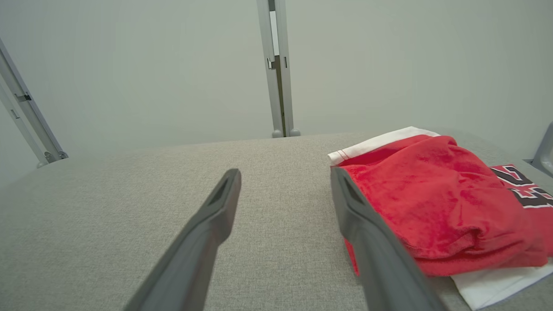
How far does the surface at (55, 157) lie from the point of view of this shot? 38.1 inches
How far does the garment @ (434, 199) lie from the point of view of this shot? 8.2 inches
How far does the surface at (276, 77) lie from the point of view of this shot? 31.9 inches
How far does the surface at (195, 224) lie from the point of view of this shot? 3.1 inches
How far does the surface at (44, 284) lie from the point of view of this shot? 9.3 inches
